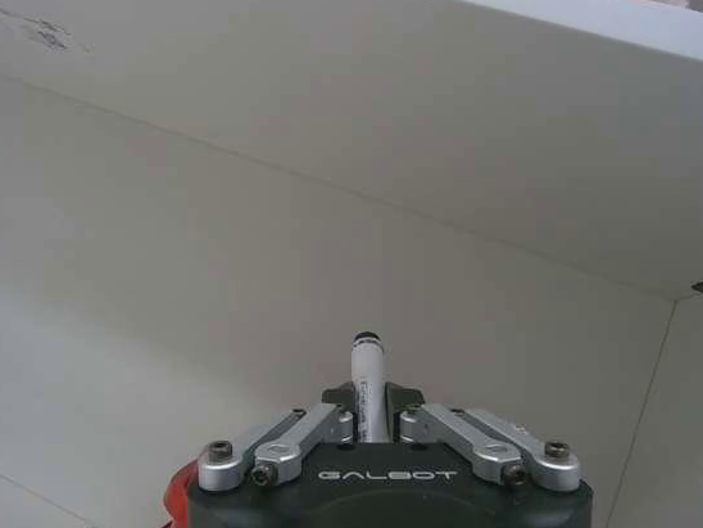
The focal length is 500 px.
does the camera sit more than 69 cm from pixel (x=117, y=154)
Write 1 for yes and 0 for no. 0
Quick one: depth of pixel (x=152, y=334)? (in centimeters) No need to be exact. 42
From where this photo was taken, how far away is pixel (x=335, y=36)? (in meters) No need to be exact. 0.23
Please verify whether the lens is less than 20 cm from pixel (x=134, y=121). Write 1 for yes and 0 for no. 0
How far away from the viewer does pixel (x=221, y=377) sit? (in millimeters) 403
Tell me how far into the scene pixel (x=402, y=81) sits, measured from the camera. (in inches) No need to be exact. 10
